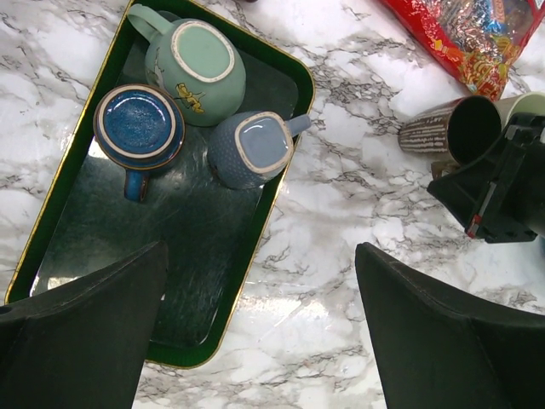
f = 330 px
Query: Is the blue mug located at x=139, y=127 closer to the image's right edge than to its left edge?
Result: no
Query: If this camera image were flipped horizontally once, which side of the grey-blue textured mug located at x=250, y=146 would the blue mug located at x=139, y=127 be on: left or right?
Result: right
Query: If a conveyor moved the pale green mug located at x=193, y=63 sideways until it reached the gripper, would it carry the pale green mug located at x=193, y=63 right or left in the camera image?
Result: right
